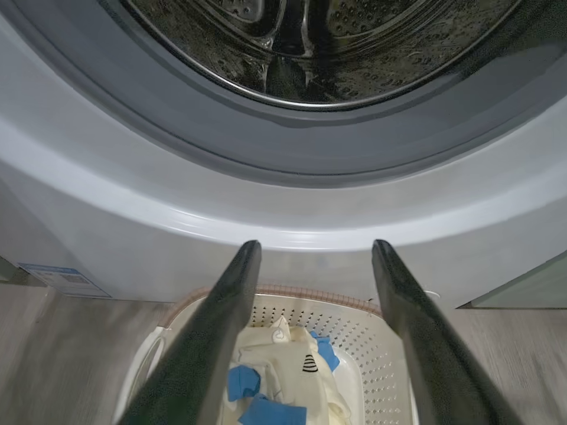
Which lies at a shorter distance from the camera: the spot at pixel (278, 396) or the spot at pixel (113, 35)?
(A) the spot at pixel (113, 35)
(B) the spot at pixel (278, 396)
(A) the spot at pixel (113, 35)

Can you tell how far the spot at pixel (364, 330) is from the camera?
(A) 37 centimetres
(B) 69 centimetres
(A) 37 centimetres

please estimate depth for the spot at pixel (566, 286)
(A) 49 centimetres
(B) 33 centimetres
(B) 33 centimetres

Any idea how far the spot at pixel (117, 301) is from the spot at pixel (364, 330)?
(A) 38 centimetres
(B) 19 centimetres
(A) 38 centimetres

how far is the spot at pixel (278, 396) from the spot at pixel (113, 35) in real life
(A) 31 centimetres
(B) 12 centimetres
(C) 19 centimetres
(A) 31 centimetres

As seen in the photo, which lies farther from the camera: the spot at pixel (321, 307) or the spot at pixel (282, 113)?
(A) the spot at pixel (282, 113)
(B) the spot at pixel (321, 307)
(B) the spot at pixel (321, 307)

How far off is the spot at pixel (117, 301) from whoever took this picture?
(A) 75 centimetres
(B) 48 centimetres
(B) 48 centimetres

